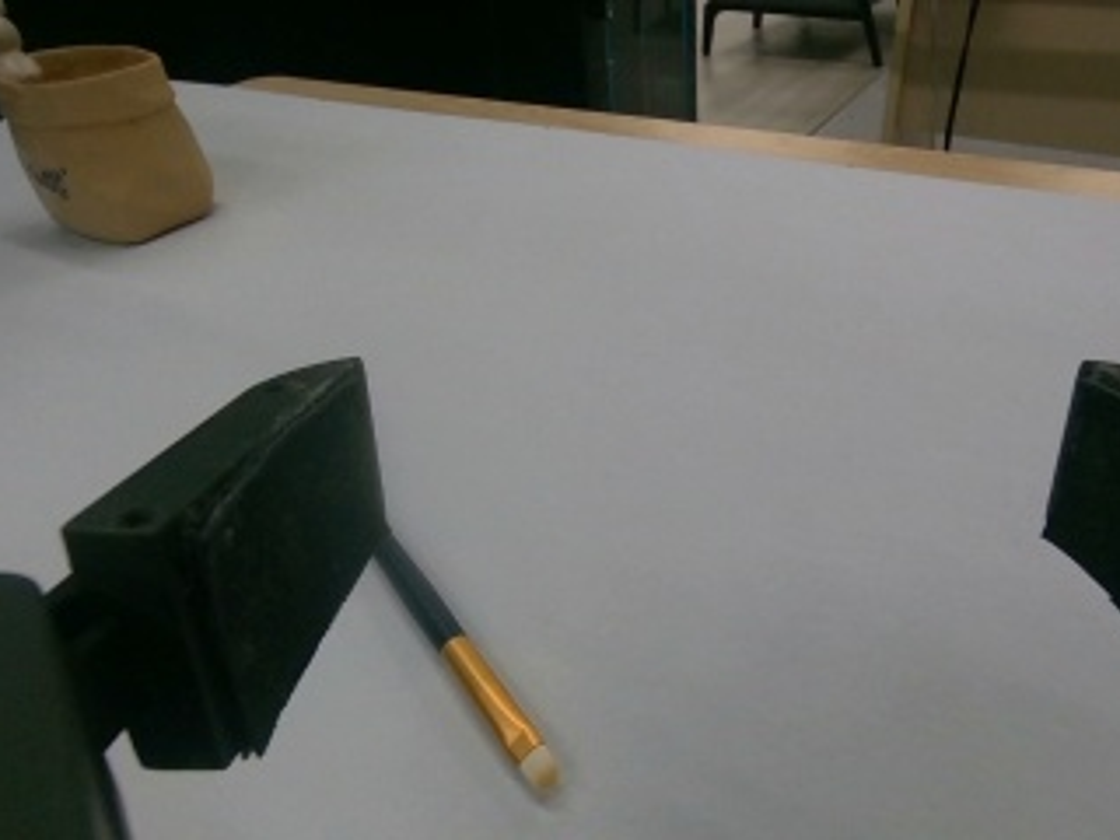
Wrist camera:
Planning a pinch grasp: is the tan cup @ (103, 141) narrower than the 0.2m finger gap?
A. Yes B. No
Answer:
A. Yes
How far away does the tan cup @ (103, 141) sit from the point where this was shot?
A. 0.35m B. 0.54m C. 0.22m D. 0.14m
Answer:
A. 0.35m
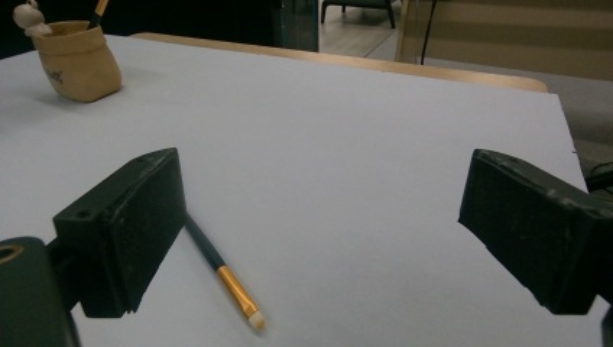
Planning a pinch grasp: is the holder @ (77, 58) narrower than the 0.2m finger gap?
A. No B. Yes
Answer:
B. Yes
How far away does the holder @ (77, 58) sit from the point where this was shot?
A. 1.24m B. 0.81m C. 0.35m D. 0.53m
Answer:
C. 0.35m
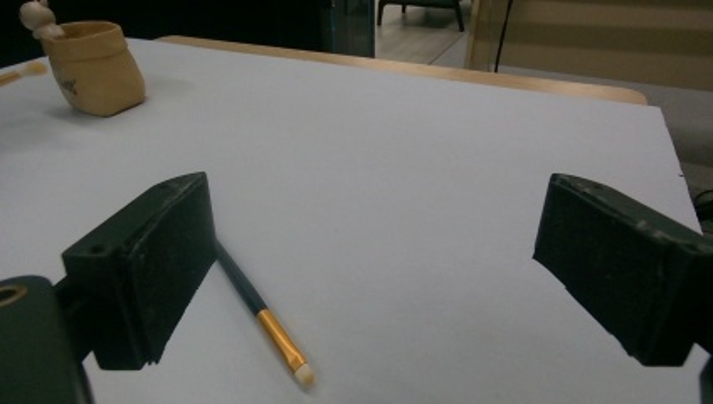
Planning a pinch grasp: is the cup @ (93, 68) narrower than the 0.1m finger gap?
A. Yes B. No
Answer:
A. Yes
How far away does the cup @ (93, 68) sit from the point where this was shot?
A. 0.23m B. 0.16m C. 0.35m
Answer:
C. 0.35m
